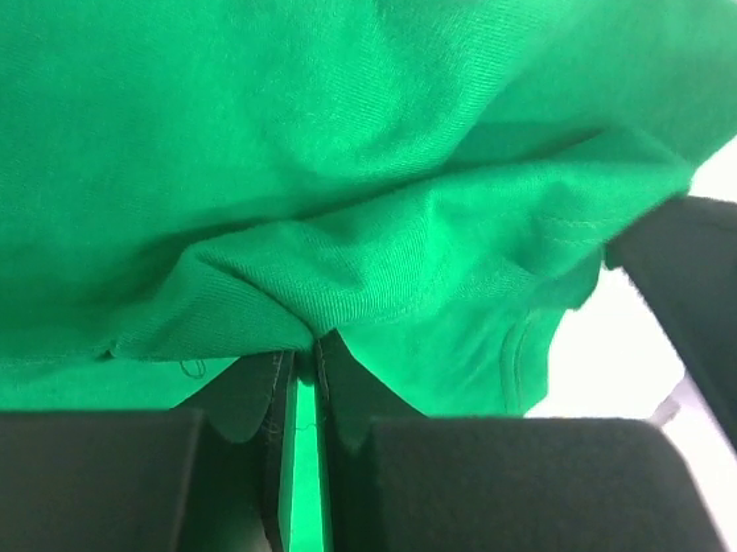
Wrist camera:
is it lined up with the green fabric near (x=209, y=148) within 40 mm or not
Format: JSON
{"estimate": false}
